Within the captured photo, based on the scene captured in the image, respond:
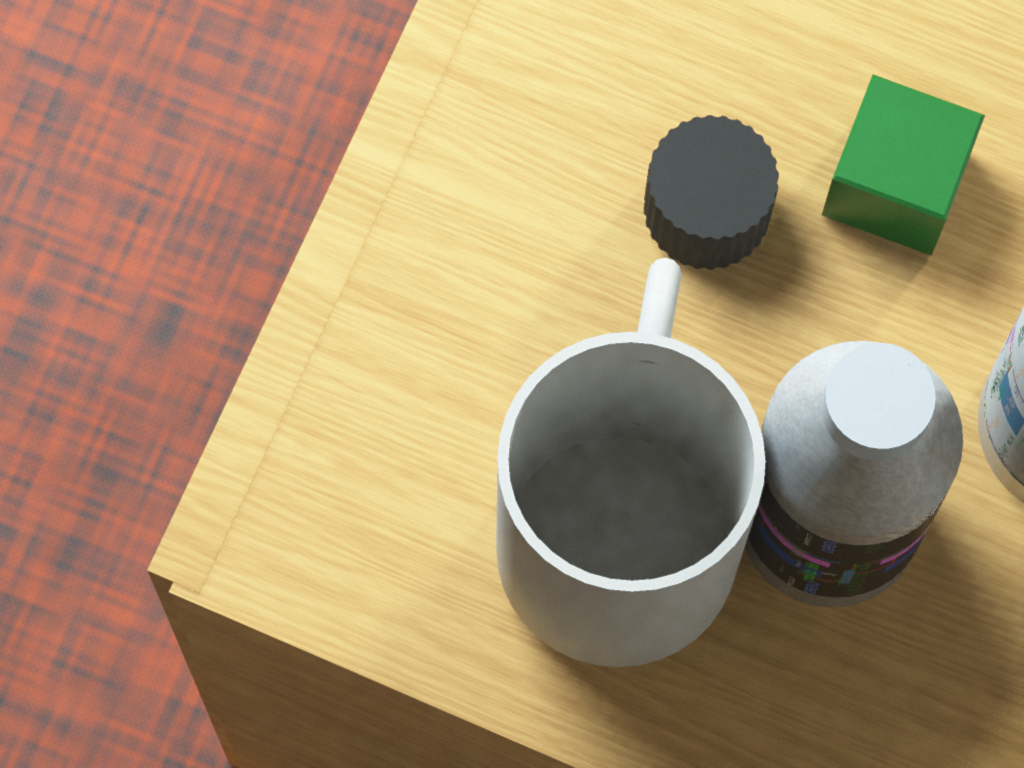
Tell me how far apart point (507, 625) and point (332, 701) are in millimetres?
93

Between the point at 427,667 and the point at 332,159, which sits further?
the point at 332,159

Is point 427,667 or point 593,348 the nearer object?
point 593,348

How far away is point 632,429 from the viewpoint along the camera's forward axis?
1070mm

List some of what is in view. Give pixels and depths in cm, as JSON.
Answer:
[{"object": "cube", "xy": [902, 164], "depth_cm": 107.1}, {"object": "bottle", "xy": [852, 472], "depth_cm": 95.8}]

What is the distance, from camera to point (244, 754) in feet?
4.413

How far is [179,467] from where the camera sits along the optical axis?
145.5 centimetres

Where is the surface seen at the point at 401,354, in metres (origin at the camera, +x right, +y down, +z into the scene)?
(-0.035, -0.009, 1.091)

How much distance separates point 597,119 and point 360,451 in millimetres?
134

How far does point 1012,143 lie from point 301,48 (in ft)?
1.554

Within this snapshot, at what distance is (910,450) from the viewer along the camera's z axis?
955 millimetres

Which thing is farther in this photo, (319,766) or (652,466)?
(319,766)

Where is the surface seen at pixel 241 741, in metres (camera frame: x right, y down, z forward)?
(-0.103, 0.136, 1.314)

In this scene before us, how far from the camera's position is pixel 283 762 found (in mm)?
1320

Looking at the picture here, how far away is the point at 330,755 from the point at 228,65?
14.87 inches

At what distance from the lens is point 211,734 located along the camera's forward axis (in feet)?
4.671

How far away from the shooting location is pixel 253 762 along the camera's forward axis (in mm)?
1356

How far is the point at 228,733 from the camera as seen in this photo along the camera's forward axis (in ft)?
4.295
